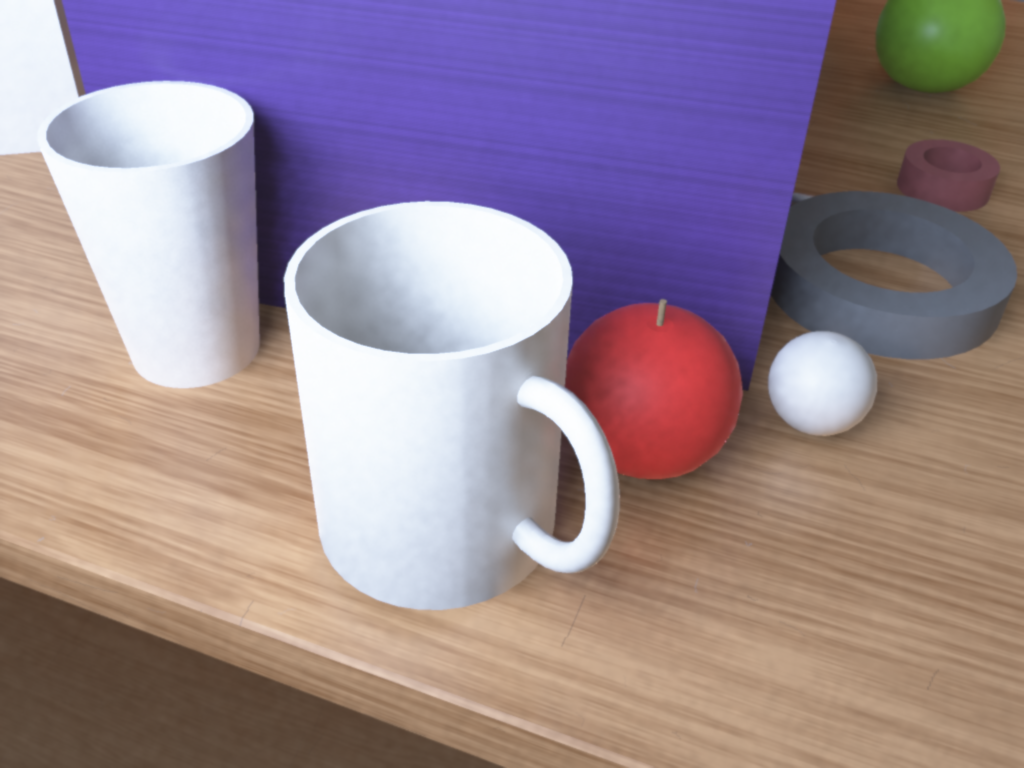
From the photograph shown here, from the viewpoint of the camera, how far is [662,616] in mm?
351

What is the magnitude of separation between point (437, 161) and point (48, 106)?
30.2cm

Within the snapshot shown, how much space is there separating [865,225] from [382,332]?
287 millimetres

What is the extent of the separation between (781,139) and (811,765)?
21.5 cm

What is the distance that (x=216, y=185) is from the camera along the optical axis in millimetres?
381

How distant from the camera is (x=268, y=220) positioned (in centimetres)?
45.6

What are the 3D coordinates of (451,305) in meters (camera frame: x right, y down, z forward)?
(-0.022, -0.029, 0.373)

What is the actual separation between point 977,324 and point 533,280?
235 millimetres

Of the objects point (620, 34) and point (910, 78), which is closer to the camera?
point (620, 34)

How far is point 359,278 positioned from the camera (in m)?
0.354

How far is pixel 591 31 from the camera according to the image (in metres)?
0.366

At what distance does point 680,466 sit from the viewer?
37.6 cm

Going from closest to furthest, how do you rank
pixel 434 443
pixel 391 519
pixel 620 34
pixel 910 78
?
1. pixel 434 443
2. pixel 391 519
3. pixel 620 34
4. pixel 910 78

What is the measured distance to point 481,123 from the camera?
40.0cm

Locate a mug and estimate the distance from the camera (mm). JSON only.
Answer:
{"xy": [443, 427], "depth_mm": 298}

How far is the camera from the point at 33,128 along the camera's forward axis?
0.594m

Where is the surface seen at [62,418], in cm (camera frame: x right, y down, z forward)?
(-18.6, 1.4, 42.2)

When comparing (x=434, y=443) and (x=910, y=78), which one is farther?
(x=910, y=78)
